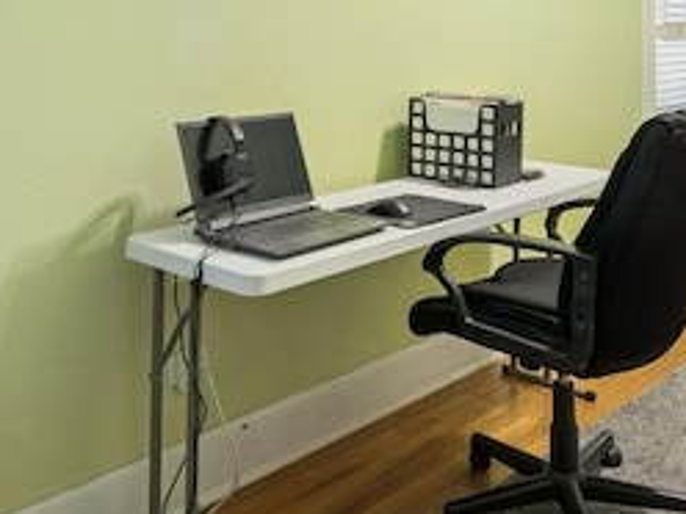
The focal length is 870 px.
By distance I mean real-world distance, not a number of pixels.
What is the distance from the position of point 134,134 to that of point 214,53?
307 mm

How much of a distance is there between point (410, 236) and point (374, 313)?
869 millimetres

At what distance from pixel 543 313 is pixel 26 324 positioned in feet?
3.73

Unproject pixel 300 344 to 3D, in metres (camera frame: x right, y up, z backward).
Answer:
(-0.12, -0.24, -2.57)

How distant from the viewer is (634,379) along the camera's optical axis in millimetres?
3069

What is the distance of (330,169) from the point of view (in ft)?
8.33

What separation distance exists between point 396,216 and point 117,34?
0.79m

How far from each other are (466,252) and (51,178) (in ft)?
5.30

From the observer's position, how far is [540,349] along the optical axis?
195 cm

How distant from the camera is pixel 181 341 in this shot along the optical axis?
2.21m

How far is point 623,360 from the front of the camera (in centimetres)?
195

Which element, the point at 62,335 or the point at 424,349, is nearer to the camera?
the point at 62,335

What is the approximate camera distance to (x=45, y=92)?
1.90 m

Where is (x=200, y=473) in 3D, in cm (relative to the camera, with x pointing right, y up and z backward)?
(-36, -54, -233)

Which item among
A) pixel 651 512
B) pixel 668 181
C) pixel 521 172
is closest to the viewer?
pixel 668 181

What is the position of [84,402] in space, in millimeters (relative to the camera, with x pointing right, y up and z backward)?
(-591, -323, -2087)

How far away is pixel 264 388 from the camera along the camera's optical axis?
8.15ft

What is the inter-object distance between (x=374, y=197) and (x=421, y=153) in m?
0.32

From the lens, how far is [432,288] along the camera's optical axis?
3.00m

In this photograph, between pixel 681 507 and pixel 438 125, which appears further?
pixel 438 125

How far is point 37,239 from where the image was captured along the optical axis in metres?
1.94

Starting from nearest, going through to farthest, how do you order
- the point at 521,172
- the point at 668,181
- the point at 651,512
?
the point at 668,181
the point at 651,512
the point at 521,172
